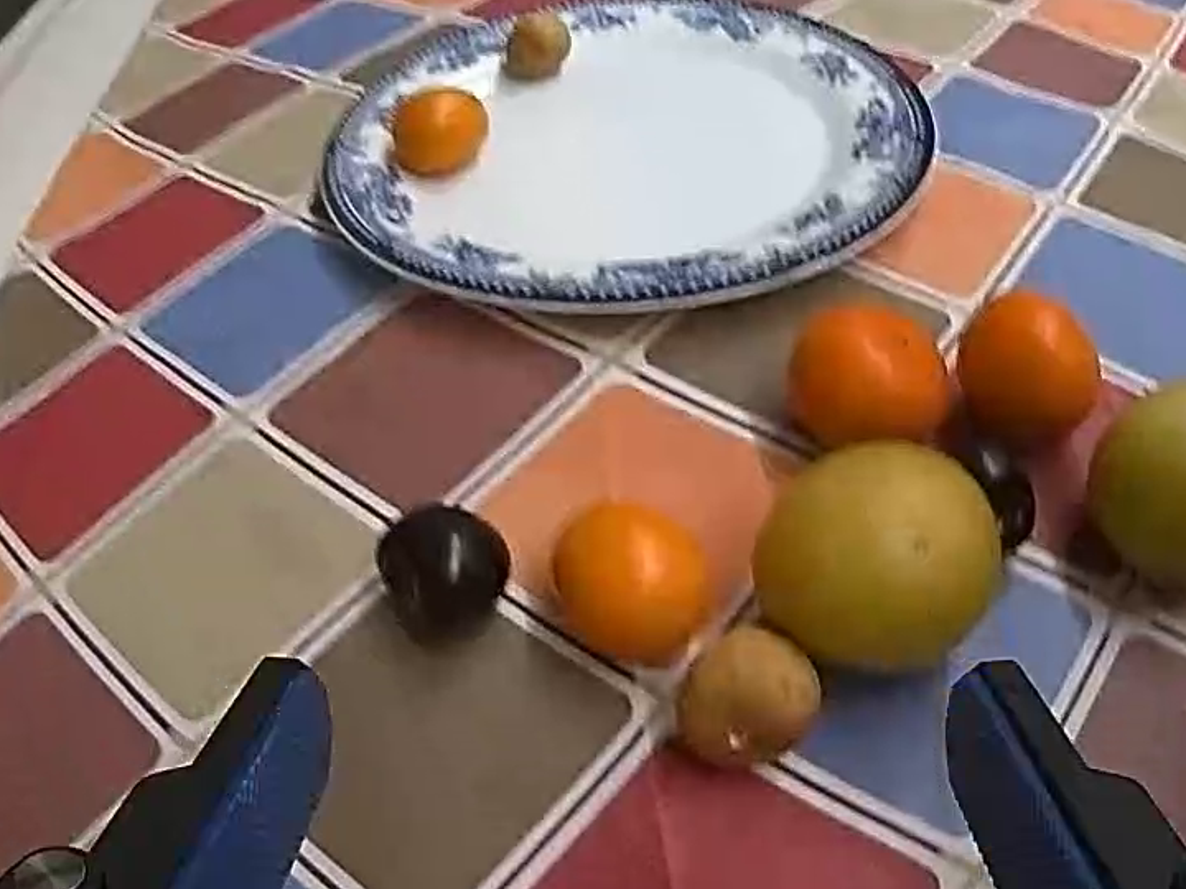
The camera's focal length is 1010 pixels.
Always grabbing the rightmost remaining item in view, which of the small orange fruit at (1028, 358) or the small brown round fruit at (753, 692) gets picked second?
the small brown round fruit
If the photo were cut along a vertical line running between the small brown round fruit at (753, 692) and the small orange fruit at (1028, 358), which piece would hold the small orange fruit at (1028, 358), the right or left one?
right
